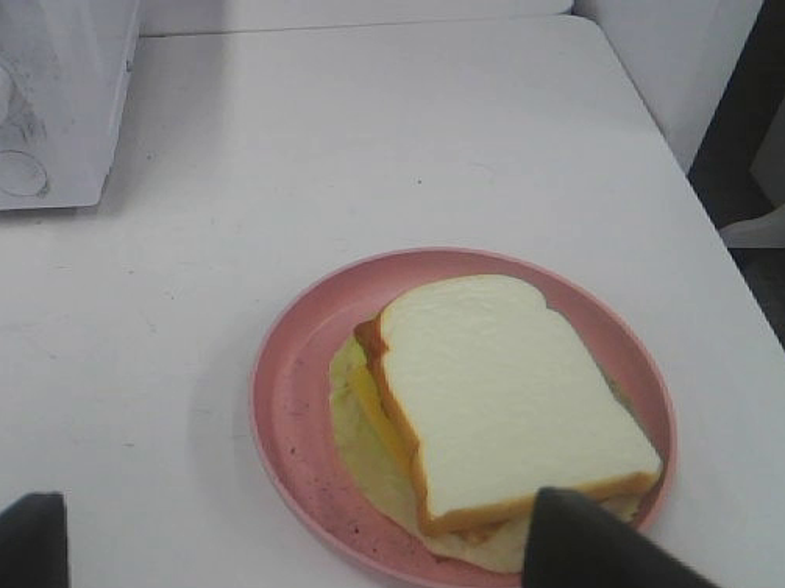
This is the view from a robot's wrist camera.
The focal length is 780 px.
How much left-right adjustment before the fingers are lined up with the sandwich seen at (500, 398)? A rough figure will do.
right: 10 centimeters

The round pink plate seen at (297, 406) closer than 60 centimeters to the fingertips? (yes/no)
yes

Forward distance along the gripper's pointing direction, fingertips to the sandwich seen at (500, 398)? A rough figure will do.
around 23 centimeters

